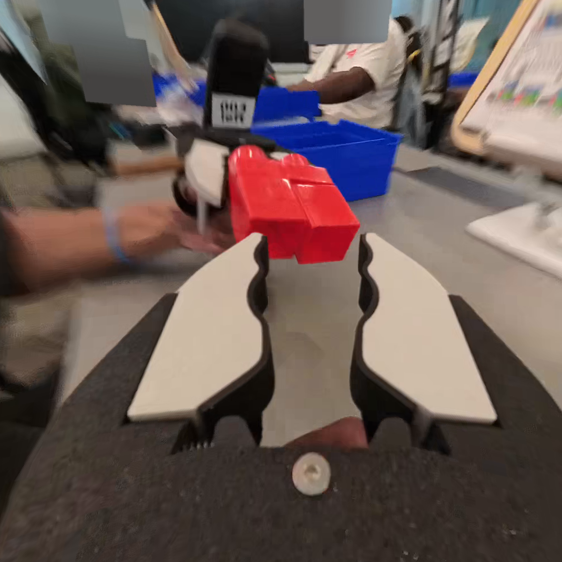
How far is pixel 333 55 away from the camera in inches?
49.19

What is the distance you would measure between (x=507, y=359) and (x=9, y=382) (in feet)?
2.882

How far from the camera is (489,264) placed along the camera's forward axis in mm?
344

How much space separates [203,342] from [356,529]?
0.163ft

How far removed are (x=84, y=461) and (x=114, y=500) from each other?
0.013 meters

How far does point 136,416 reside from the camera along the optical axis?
67 mm

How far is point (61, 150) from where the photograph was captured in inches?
80.77

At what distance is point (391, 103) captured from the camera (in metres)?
1.277

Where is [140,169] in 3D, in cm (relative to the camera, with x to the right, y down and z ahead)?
(-31.3, -25.8, 73.6)

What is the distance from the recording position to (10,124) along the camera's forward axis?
12.819 feet

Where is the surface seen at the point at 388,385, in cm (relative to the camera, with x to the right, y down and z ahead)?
(2.4, 2.2, 6.6)

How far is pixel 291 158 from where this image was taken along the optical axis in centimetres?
19.7

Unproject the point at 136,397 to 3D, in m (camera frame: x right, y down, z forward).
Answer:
(-0.029, 0.024, 0.070)

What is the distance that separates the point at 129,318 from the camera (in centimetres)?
33.4

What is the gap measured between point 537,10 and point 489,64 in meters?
0.064

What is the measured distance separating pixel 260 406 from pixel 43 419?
39.0cm

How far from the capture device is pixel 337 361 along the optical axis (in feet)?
0.851
